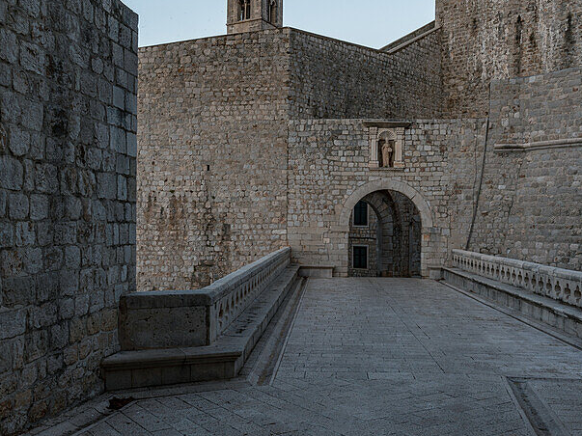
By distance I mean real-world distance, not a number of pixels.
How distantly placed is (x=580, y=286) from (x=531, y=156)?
7.13 metres

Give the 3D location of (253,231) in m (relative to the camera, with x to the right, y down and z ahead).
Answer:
(-1.02, 0.37, 17.21)

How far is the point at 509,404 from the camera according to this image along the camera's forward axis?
441cm

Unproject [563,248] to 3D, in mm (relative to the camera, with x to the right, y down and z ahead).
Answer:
(6241, 713, 12910)

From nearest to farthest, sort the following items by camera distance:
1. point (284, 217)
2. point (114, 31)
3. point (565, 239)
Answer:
point (114, 31)
point (565, 239)
point (284, 217)

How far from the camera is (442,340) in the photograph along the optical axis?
701cm

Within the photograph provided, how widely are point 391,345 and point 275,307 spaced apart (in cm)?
267

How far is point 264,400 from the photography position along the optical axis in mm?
4724

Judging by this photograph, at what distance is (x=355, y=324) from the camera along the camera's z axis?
327 inches

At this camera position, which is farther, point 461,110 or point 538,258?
point 461,110

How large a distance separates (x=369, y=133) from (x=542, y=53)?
30.1 ft

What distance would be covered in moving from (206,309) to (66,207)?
1.45m

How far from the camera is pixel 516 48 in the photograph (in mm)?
20909

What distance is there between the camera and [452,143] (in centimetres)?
1530

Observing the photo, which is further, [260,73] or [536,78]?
[260,73]

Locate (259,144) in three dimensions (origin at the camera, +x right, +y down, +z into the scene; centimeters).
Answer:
(-88, -216, 1719)

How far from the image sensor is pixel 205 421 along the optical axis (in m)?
4.29

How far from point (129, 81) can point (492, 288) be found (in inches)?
308

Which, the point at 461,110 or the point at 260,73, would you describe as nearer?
the point at 260,73

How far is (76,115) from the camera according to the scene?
470 centimetres

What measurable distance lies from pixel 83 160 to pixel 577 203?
1146cm

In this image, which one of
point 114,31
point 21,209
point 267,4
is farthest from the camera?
point 267,4

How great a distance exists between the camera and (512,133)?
14.3m
